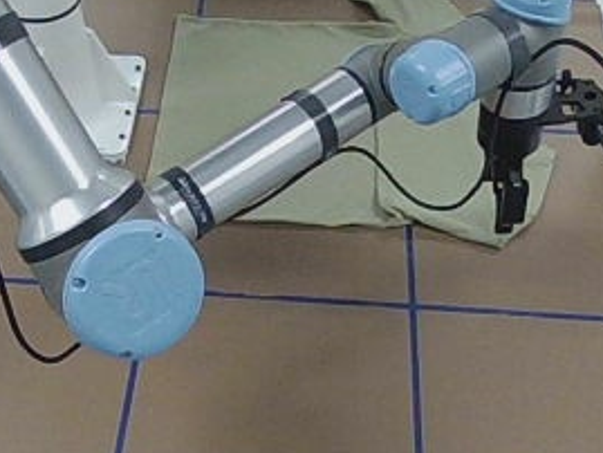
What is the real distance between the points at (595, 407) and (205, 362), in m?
0.546
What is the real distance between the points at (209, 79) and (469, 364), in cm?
73.2
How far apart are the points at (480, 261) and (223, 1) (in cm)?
80.5
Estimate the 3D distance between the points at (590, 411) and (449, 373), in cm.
19.6
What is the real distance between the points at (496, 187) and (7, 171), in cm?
57.4
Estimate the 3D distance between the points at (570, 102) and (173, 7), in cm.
98.8
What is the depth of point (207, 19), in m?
1.639
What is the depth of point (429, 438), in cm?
111.8
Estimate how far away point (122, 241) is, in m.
0.639
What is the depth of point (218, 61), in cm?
156.4
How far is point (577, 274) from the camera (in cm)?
127.3
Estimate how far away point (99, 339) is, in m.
0.656
